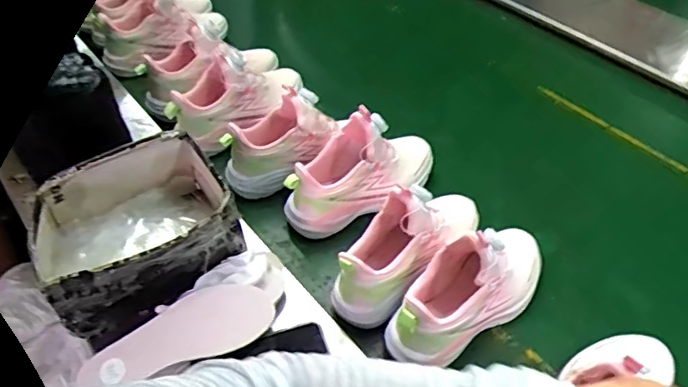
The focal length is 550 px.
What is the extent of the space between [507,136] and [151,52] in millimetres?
759

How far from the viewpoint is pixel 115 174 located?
2.188 feet

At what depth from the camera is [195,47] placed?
3.047 feet

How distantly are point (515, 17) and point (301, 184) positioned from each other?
0.70 metres

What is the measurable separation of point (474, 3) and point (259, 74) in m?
0.52

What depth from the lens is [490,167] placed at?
1.24m

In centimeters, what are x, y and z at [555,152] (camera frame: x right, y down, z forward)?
(48.1, -9.2, 124.8)

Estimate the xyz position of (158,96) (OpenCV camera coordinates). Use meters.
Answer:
(-0.314, -0.164, 0.928)

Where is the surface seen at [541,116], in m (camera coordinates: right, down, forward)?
(0.431, -0.169, 1.199)

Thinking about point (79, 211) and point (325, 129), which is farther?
point (325, 129)

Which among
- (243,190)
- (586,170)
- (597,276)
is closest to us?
(597,276)

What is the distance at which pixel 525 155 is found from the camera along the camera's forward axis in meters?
1.25

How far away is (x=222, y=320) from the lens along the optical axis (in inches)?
23.82

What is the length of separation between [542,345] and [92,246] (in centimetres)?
57.3

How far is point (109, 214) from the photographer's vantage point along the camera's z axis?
2.181 feet

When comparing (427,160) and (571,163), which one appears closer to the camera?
(427,160)

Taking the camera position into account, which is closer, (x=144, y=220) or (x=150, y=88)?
(x=144, y=220)

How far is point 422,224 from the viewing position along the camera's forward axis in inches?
25.34

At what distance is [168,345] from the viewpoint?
59.2 centimetres

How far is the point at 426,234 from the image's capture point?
0.65 meters

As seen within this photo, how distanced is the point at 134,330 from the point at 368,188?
1.146 feet

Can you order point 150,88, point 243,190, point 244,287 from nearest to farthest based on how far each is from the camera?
point 244,287
point 243,190
point 150,88

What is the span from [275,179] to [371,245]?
0.622 feet
